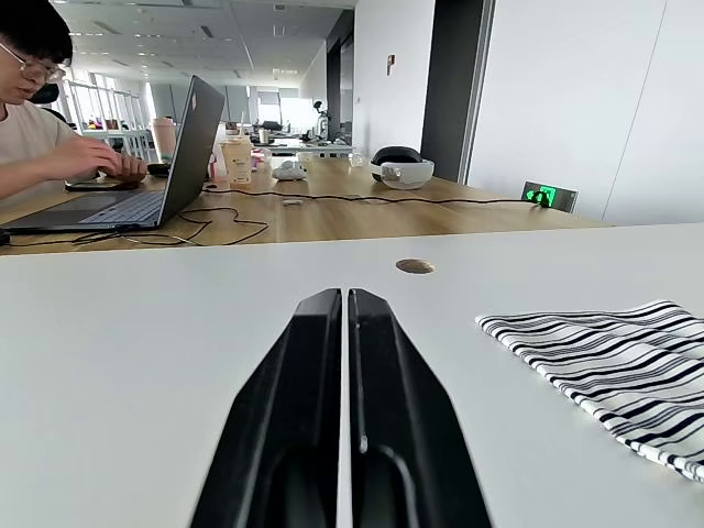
Is the camera closer to the spot at pixel (13, 47) than to the spot at pixel (129, 265)?
no
Which one's nearer, the spot at pixel (122, 224) or the spot at pixel (384, 340)?
The closer one is the spot at pixel (384, 340).
Give me the depth of the spot at pixel (658, 367).
That's 24.3 cm.
What is the direct line distance between the spot at pixel (658, 367) and the spot at pixel (13, 47)?
Roughly 107.8 cm.
What's the camera depth reading for the spot at pixel (603, 457)?
Roughly 18.0 cm.
What's the depth to the spot at pixel (567, 513)?
Somewhere near 15.3 cm.
What is the true 3D distance from the spot at pixel (129, 265) to the spot at pixel (122, 224)?
Close to 18.9 cm.
